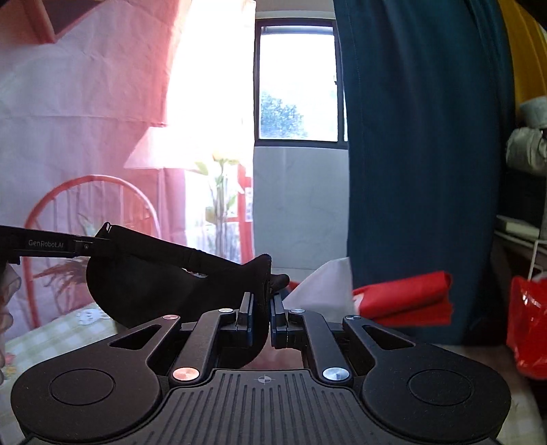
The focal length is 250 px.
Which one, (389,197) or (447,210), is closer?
(447,210)

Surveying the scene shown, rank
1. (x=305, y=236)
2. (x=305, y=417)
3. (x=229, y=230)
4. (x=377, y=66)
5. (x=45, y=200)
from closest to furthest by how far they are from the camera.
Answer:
(x=305, y=417) < (x=377, y=66) < (x=45, y=200) < (x=229, y=230) < (x=305, y=236)

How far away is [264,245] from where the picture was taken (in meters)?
2.120

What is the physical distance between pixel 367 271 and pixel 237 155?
70.6cm

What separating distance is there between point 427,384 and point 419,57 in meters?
0.460

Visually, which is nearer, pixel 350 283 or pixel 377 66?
pixel 350 283

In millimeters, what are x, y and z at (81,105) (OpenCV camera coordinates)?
(-405, -303, 412)

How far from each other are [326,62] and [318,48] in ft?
0.525

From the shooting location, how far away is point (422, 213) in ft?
1.183

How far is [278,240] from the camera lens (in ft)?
6.830

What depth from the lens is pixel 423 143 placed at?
0.328 m

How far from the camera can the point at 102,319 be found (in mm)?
453

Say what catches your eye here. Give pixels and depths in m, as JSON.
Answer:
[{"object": "teal curtain", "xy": [417, 164], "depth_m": 0.346}]

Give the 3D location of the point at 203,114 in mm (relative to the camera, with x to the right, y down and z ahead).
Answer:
(-190, -413, 761)

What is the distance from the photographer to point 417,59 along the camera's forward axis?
0.920 feet

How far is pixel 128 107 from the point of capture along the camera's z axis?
1.719 feet

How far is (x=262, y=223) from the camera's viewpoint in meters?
2.088

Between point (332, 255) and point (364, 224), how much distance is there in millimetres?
1627
